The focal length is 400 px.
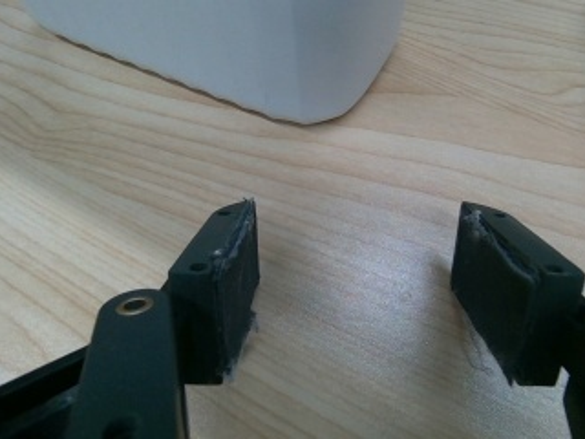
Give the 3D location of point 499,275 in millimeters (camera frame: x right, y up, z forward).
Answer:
(40, -11, 73)

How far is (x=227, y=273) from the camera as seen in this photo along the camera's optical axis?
0.072 m

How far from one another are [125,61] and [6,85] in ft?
0.146

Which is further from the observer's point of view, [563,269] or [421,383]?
[421,383]

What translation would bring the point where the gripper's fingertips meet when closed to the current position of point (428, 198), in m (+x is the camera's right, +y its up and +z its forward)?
(0.023, 0.013, 0.007)

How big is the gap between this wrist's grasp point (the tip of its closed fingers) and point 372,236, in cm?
0.6

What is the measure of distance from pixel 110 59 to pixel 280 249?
0.348 ft

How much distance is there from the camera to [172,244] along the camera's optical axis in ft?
0.383

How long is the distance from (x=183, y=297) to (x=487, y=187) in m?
0.096

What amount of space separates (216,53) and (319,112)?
1.36 inches

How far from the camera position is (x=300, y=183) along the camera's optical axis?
0.406 feet

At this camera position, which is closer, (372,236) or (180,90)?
(372,236)

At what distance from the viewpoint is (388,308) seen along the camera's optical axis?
0.103 metres

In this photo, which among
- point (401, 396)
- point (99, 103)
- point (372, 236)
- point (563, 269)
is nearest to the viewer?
point (563, 269)

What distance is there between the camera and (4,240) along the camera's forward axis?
121 mm

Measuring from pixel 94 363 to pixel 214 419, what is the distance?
0.159 feet

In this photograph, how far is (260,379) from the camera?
0.097m

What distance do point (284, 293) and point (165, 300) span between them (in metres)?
0.045

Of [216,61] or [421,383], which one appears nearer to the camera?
[421,383]

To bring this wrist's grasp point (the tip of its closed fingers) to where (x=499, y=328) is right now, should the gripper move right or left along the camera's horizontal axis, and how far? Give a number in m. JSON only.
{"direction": "right", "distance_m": 0.022}

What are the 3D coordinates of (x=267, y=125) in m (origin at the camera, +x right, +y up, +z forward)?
(-0.008, 0.032, 0.136)

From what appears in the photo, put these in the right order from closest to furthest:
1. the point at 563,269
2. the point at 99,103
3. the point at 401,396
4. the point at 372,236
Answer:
the point at 563,269 < the point at 401,396 < the point at 372,236 < the point at 99,103

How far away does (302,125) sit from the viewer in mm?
135

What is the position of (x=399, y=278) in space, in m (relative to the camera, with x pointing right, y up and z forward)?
(0.029, -0.016, 0.107)

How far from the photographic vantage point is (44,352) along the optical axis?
104 mm

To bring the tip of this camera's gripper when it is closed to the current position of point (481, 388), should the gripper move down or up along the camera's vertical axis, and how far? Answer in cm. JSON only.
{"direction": "down", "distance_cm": 3.4}

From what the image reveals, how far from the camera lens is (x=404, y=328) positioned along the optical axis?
100mm
